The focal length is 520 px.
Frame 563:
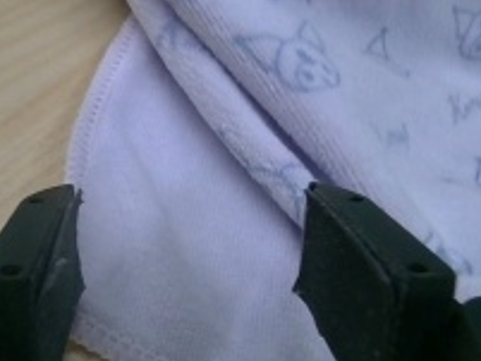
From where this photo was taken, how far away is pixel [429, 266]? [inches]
3.0

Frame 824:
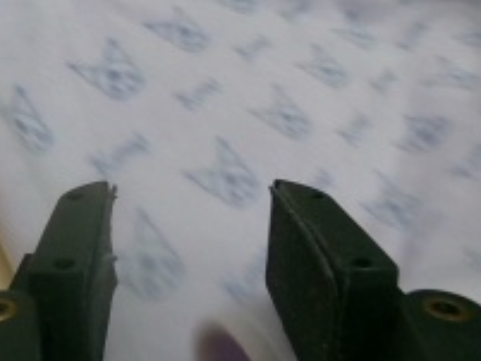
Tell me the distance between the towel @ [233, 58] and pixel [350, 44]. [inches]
3.4

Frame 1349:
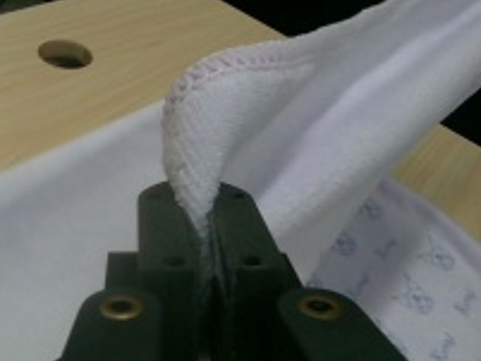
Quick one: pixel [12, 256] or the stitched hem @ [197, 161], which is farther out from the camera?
pixel [12, 256]

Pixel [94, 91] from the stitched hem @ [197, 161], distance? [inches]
13.5

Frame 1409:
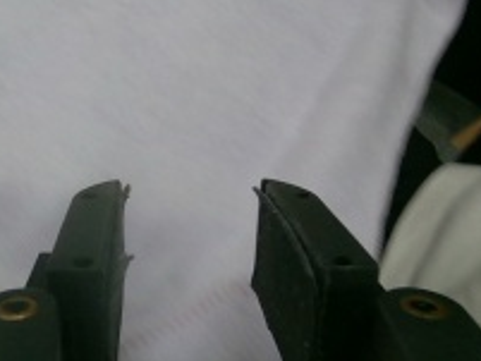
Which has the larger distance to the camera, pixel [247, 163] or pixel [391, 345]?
pixel [247, 163]

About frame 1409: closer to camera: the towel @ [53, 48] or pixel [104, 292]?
pixel [104, 292]

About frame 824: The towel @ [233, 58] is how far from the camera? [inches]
9.6

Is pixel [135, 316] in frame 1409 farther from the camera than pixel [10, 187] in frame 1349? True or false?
False

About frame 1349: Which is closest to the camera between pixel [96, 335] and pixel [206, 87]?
pixel [96, 335]

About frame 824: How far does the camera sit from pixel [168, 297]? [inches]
6.3

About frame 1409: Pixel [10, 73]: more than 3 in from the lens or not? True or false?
True

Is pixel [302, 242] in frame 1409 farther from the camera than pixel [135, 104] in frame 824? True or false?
False

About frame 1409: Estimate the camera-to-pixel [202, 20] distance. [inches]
9.9

